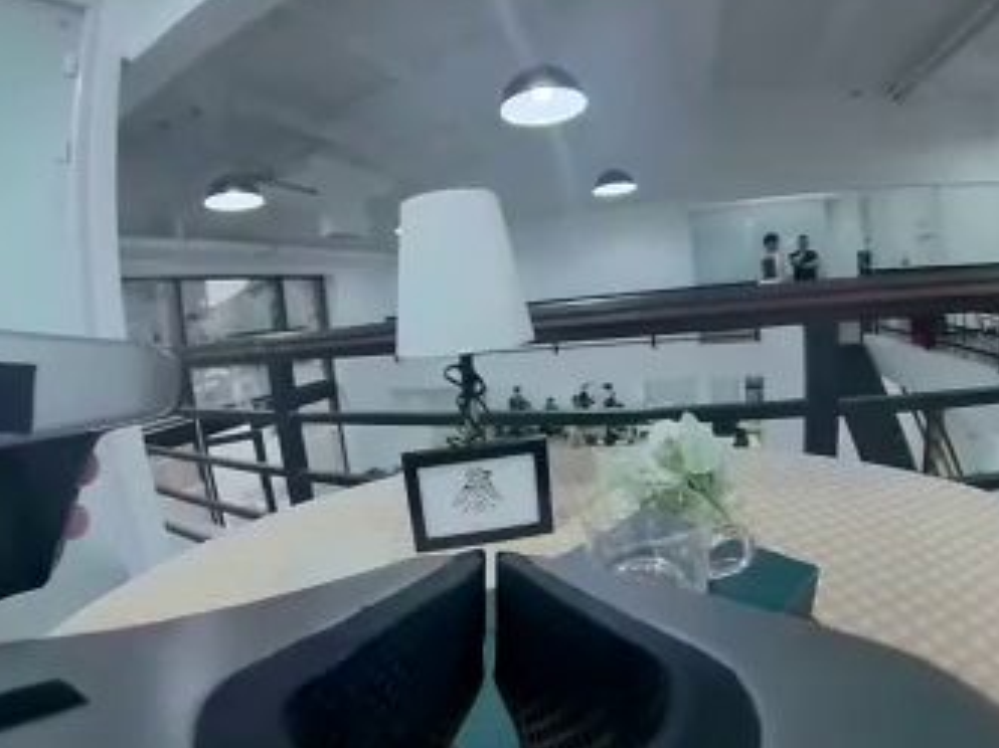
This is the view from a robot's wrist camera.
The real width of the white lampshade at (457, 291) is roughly 126 mm.
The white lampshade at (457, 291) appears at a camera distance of 458 mm.
